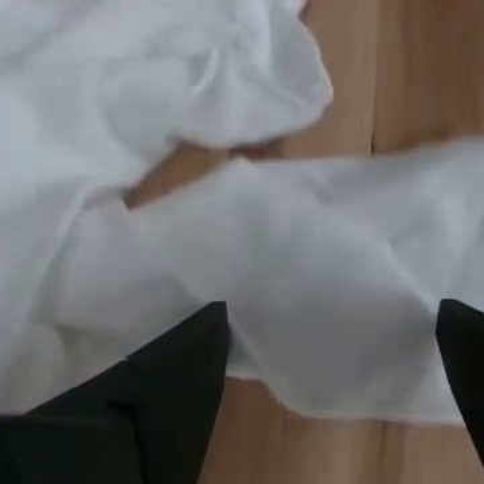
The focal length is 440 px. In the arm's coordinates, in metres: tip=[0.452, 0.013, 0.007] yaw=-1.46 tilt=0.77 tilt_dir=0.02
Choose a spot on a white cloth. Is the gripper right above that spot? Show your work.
White cloth: pixel (317, 269)
Spot straight below the gripper: (337, 322)
Error right in the image ≈ -0.006 m
Error up in the image ≈ 0.014 m
Image right, in the arm's axes = (cos(yaw), sin(yaw)) = (cos(-1.46), sin(-1.46)) = (0.111, -0.994)
Image up, in the arm's axes = (-sin(yaw), cos(yaw)) = (0.994, 0.111)
Move = error right * image right + error up * image up = -0.006 * (0.111, -0.994) + 0.014 * (0.994, 0.111) = (0.013, 0.008) m
Target = tip + move = (0.452, 0.013) + (0.013, 0.008) = (0.465, 0.021) m
Length of the move = sqrt(0.013^2 + 0.008^2) = 0.015 m
Lined up (within 0.02 m)? 0.015 < 0.02, so yes
